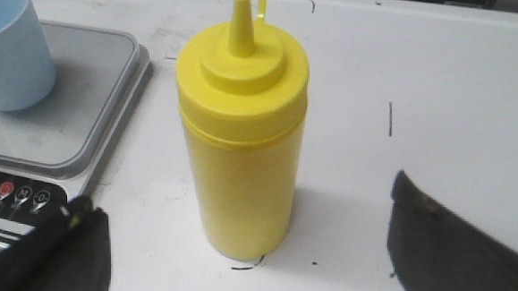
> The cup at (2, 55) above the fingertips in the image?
Yes
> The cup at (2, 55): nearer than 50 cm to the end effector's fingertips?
Yes
